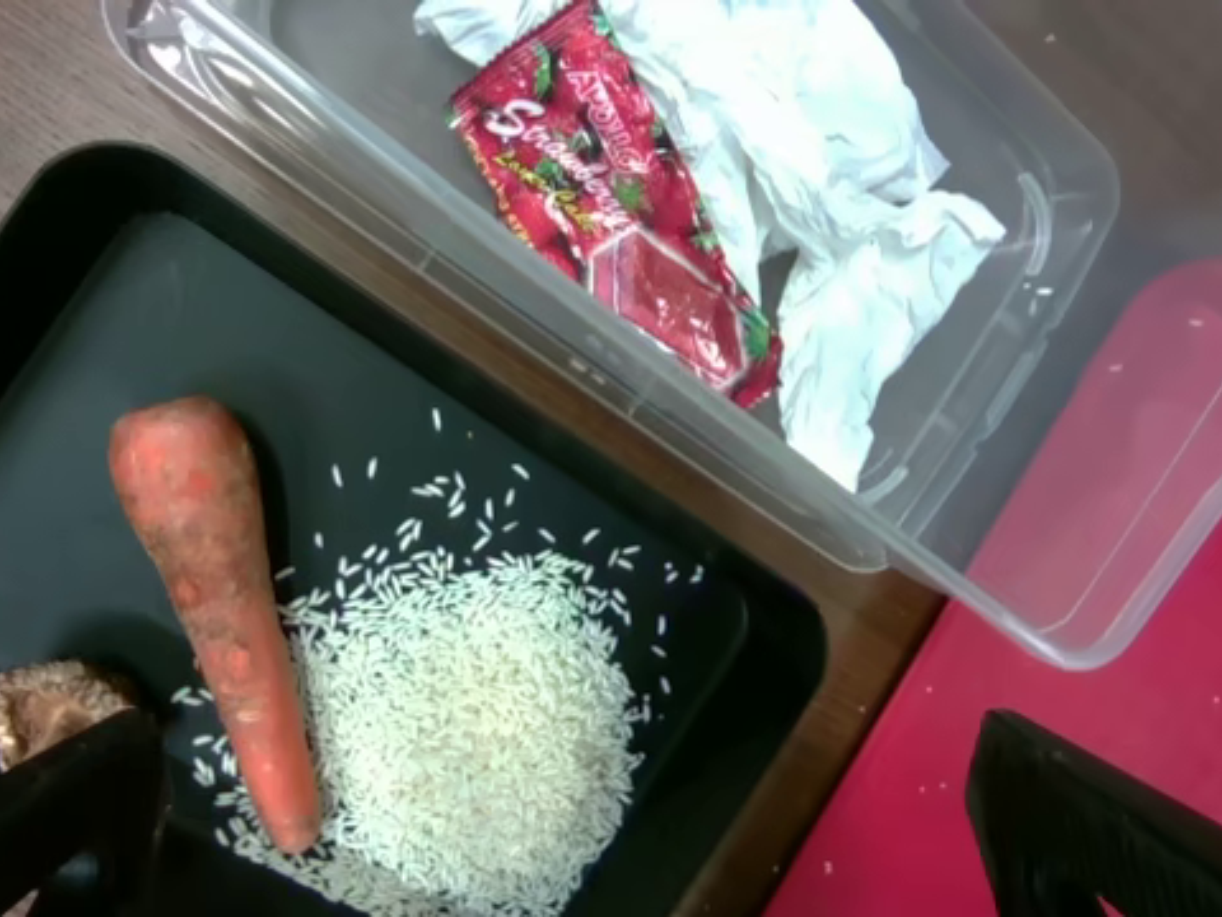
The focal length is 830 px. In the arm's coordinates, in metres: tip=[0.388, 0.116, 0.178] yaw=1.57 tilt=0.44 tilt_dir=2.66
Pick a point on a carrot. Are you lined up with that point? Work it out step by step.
Carrot: at (179, 449)
Going straight down, the gripper lands at: (450, 522)
Gap right in the picture: about -0.076 m
Gap up in the picture: about 0.026 m
Picture right, in the arm's axes = (cos(yaw), sin(yaw)) = (cos(1.57), sin(1.57)) = (0.001, 1.000)
Picture up, in the arm's axes = (-sin(yaw), cos(yaw)) = (-1.000, 0.001)
Move = gap right * picture right + gap up * picture up = -0.076 * (0.001, 1.000) + 0.026 * (-1.000, 0.001) = (-0.026, -0.076) m
New position = tip + move = (0.388, 0.116) + (-0.026, -0.076) = (0.362, 0.040) m
Distance to move = sqrt((-0.026)^2 + (-0.076)^2) = 0.080 m
Lined up (within 0.02 m)? 0.080 >= 0.02, so no
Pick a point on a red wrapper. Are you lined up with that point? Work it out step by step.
Red wrapper: at (558, 126)
Going straight down, the gripper lands at: (450, 522)
Gap right in the picture: about 0.031 m
Gap up in the picture: about 0.125 m
Picture right, in the arm's axes = (cos(yaw), sin(yaw)) = (cos(1.57), sin(1.57)) = (0.001, 1.000)
Picture up, in the arm's axes = (-sin(yaw), cos(yaw)) = (-1.000, 0.001)
Move = gap right * picture right + gap up * picture up = 0.031 * (0.001, 1.000) + 0.125 * (-1.000, 0.001) = (-0.125, 0.031) m
New position = tip + move = (0.388, 0.116) + (-0.125, 0.031) = (0.263, 0.147) m
Distance to move = sqrt((-0.125)^2 + 0.031^2) = 0.129 m
Lined up (within 0.02 m)? 0.129 >= 0.02, so no
